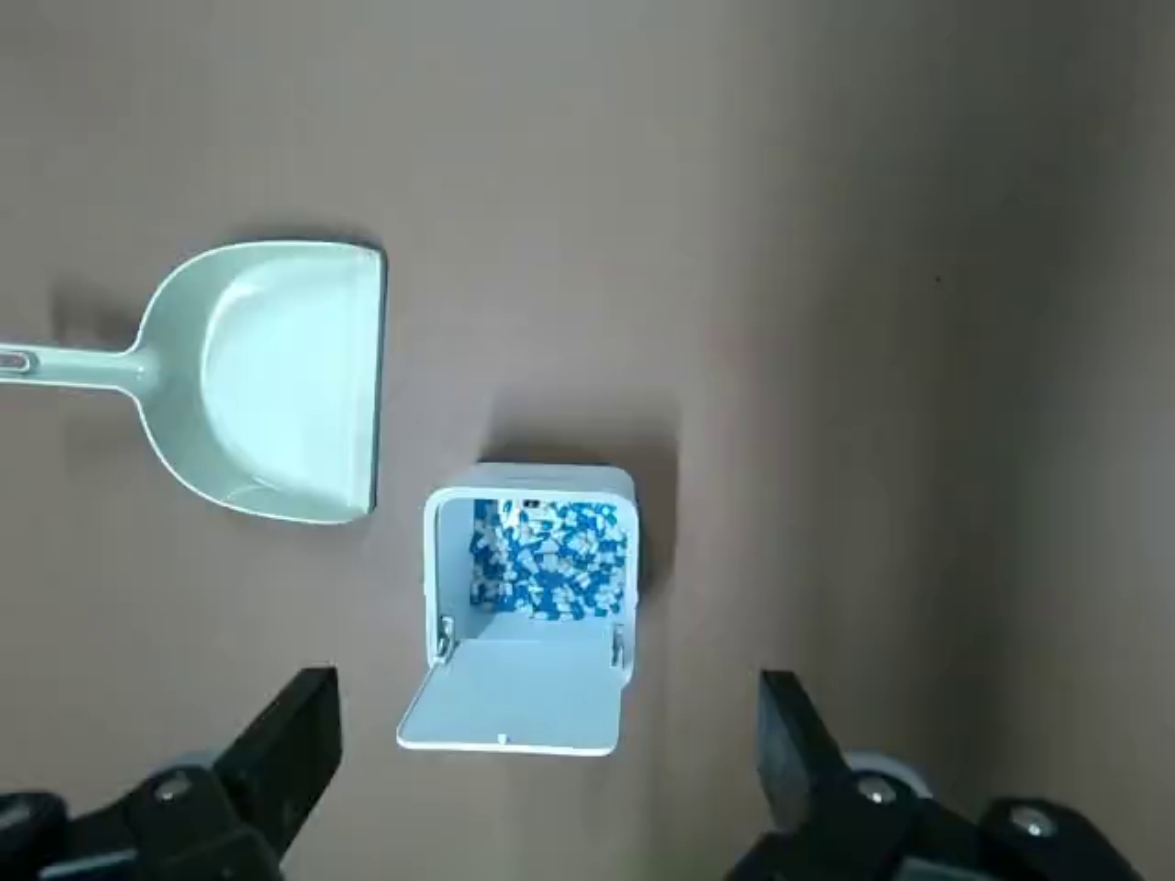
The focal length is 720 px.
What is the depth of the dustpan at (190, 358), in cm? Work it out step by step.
Real size ≈ 19.1 cm
Endpoints: (185, 483), (195, 258)
Size in pixels = √((195 − 185)² + (483 − 258)²) = 225 px
Depth = focal length × real size / size in pixels = 720 × 19.1 / 225 = 61.1 cm
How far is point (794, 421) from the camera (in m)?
0.59
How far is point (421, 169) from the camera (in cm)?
57.2
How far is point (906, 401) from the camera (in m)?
0.58
